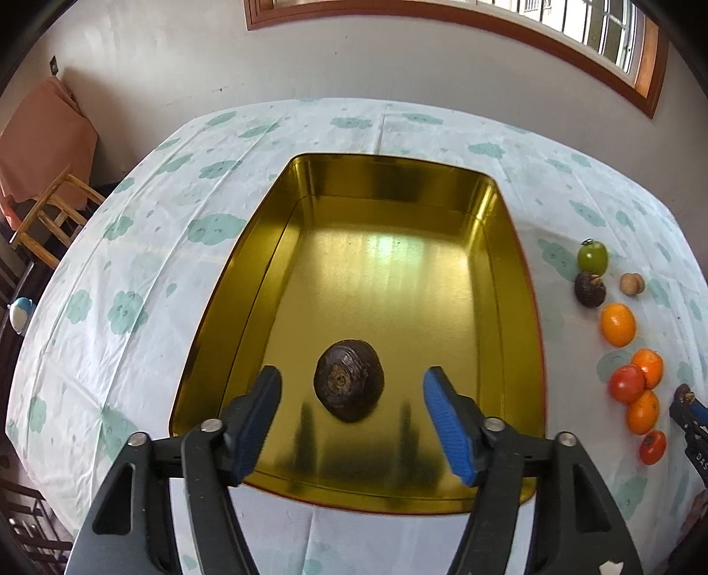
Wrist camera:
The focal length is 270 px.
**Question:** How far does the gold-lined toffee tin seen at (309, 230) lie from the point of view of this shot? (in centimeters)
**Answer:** 21.7 cm.

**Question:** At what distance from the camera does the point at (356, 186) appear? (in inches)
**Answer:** 8.5 in.

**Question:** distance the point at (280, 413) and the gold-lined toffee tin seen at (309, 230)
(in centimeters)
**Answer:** 14.3 cm.

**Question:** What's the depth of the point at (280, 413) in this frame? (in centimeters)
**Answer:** 14.3 cm.

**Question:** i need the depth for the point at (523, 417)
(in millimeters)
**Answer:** 114 mm.

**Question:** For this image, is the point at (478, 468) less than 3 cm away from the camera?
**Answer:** No.

